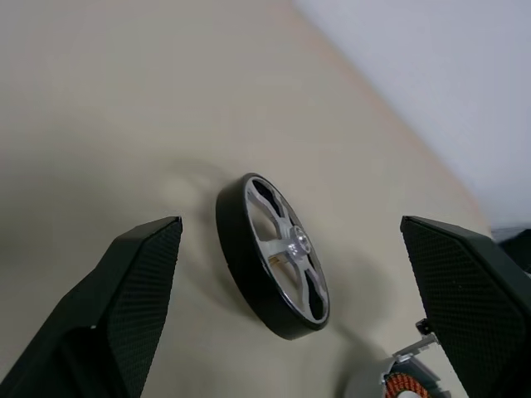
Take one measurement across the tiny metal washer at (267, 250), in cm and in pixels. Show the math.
True span ≈ 7.7 cm
Edge pixels: (233, 182), (308, 332)
Apparent span = √((308 − 233)² + (332 − 182)²) = 168 px
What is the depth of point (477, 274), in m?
0.066
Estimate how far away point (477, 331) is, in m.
0.067
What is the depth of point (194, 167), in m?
0.184
